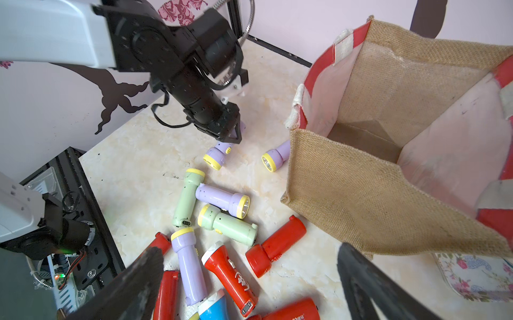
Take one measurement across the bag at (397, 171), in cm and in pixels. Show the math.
Real span ≈ 30.0 cm
Opposite edges: (397, 26), (397, 254)
Span in pixels = 254 - 26 = 228 px
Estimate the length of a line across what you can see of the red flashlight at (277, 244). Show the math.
Real span ≈ 12.0 cm
Opposite edges: (251, 266), (303, 223)
Span in pixels = √((303 - 251)² + (266 - 223)²) = 67 px
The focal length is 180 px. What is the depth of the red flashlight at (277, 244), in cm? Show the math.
Distance from the camera = focal length · real span / span in pixels = 180 · 12.0 / 67 = 32.2 cm
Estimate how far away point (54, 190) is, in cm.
49.7
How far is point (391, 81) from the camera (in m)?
0.31
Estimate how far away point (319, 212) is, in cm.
34.9
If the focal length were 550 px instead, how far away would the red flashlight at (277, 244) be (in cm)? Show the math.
Distance from the camera = focal length · real span / span in pixels = 550 · 12.0 / 67 = 98.5 cm
